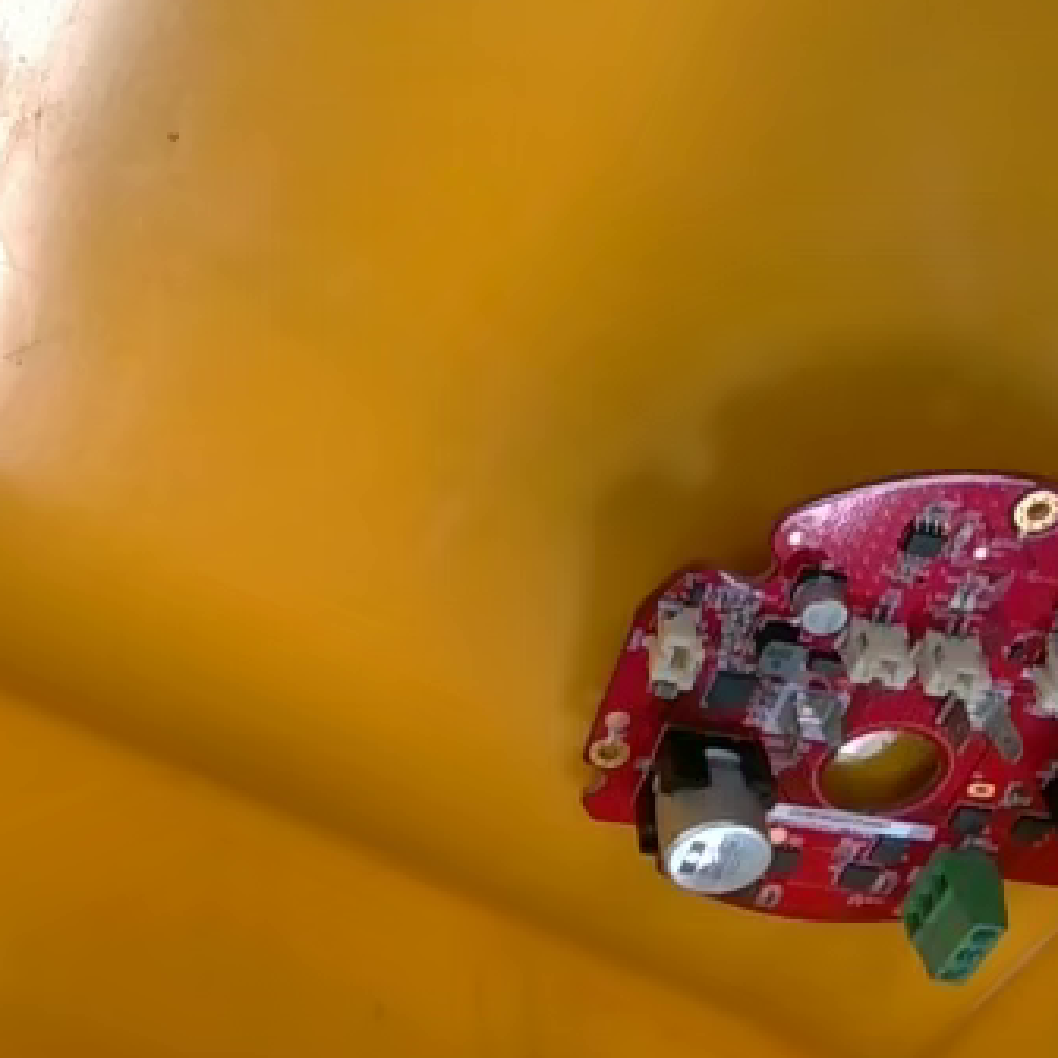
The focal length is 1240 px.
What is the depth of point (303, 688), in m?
0.188
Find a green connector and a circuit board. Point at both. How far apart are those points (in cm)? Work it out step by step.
Green connector: pixel (955, 908), depth ≈ 19.2 cm
Circuit board: pixel (977, 643), depth ≈ 17.2 cm
Offset across the image ≈ 4.3 cm
Depth offset = 19.2 − 17.2 = 2.0 cm
Distance = √(offset across the image² + depth offset²) = √(4.3² + 2.0²) = 4.7 cm
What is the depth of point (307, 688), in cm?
18.8
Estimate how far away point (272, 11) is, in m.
0.143
